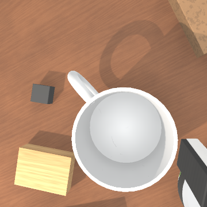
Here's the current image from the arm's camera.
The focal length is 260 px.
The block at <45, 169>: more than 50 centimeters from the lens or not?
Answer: No.
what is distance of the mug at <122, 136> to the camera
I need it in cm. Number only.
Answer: 30.2
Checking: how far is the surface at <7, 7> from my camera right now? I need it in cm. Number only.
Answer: 31.5
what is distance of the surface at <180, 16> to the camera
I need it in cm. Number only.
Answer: 28.2
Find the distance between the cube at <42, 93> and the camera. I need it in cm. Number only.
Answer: 29.2
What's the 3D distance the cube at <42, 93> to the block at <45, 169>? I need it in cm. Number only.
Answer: 8.4
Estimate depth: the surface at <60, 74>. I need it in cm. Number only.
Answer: 31.1
